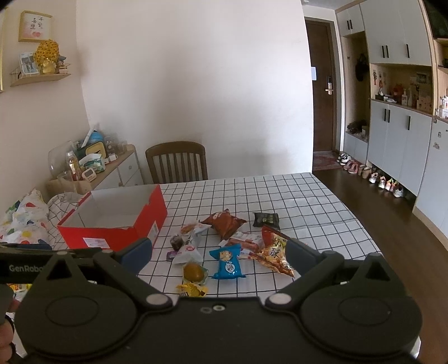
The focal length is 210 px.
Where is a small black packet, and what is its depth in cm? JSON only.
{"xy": [273, 217], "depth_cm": 52.2}
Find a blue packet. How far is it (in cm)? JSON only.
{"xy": [229, 269], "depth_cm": 38.1}
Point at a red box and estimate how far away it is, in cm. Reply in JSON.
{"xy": [109, 219], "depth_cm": 63.9}
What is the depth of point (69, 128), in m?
1.049
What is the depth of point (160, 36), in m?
1.020
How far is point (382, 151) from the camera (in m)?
1.828
